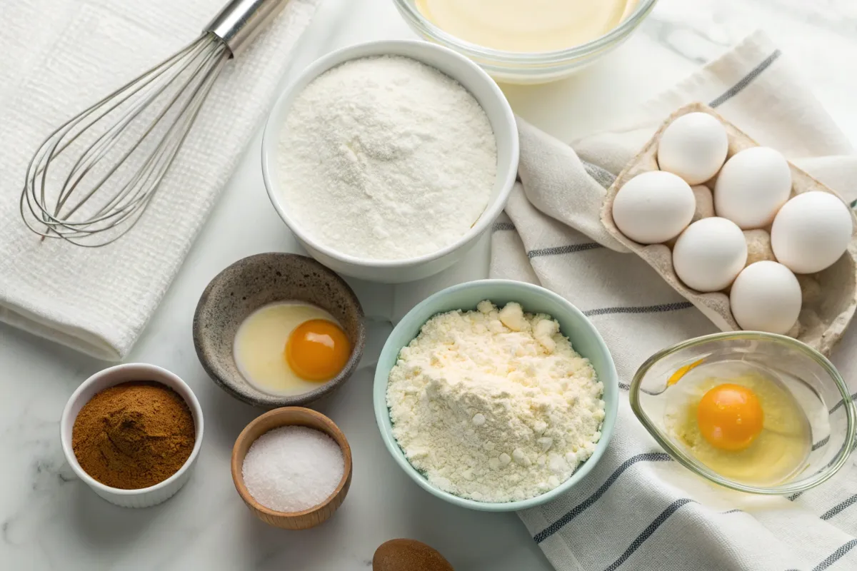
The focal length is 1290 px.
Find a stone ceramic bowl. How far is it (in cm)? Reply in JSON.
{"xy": [257, 293], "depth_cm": 78.8}
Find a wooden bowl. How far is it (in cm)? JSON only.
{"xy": [291, 421], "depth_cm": 75.5}
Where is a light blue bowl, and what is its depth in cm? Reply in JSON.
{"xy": [498, 297], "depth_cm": 77.5}
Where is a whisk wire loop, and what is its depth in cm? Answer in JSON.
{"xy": [118, 149], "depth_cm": 81.4}
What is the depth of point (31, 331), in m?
0.79
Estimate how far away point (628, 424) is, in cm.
75.9
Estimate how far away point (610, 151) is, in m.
0.81
